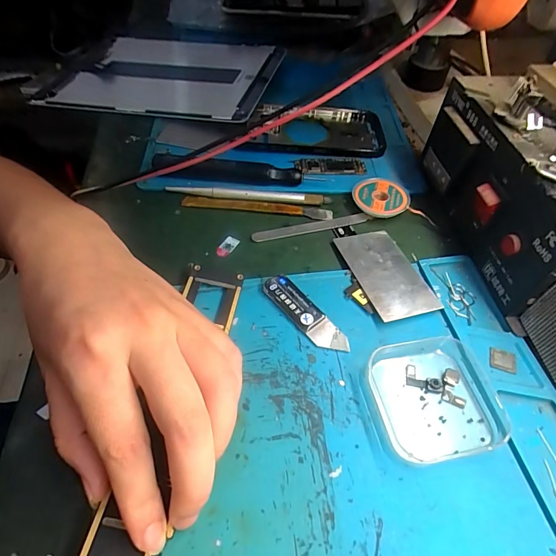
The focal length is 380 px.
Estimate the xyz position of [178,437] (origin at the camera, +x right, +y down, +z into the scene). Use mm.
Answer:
(-39, 63, 149)

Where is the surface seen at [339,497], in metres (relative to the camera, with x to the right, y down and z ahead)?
(0.030, 0.105, 0.180)

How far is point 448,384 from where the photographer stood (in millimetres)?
213

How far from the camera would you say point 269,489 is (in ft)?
0.593

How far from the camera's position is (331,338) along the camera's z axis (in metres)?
0.231

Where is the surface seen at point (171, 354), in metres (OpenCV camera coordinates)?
(-0.046, 0.033, 0.163)

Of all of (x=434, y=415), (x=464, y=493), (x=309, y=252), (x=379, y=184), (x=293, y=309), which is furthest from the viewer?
(x=379, y=184)

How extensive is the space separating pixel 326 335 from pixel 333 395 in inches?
1.43

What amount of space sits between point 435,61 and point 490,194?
218mm

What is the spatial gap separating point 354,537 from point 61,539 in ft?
0.426

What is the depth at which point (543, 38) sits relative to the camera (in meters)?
0.511

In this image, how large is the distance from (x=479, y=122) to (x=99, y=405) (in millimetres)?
273

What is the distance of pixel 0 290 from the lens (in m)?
1.098

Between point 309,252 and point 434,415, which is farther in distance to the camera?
point 309,252

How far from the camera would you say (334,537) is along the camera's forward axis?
6.69 inches

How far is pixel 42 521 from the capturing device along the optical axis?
0.171 metres

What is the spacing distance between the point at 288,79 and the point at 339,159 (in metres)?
0.138

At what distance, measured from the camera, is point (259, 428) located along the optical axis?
0.648 feet

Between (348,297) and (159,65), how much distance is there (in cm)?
35.3

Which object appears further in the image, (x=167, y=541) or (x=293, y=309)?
(x=293, y=309)

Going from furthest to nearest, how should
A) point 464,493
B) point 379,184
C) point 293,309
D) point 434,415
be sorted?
1. point 379,184
2. point 293,309
3. point 434,415
4. point 464,493

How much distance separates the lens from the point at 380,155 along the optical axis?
34.7 centimetres

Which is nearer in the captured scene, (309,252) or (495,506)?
(495,506)
